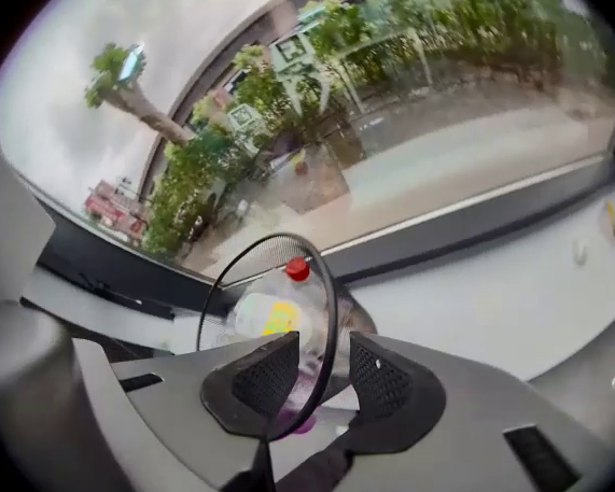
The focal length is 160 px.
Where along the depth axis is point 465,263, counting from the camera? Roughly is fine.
About 25 centimetres.
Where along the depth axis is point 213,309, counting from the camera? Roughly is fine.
About 55 centimetres.
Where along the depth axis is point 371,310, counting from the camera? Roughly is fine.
About 32 centimetres.
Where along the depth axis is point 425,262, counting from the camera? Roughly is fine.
About 30 centimetres.
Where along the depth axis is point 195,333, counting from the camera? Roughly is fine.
About 69 centimetres.
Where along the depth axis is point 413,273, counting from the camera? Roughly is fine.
About 30 centimetres.
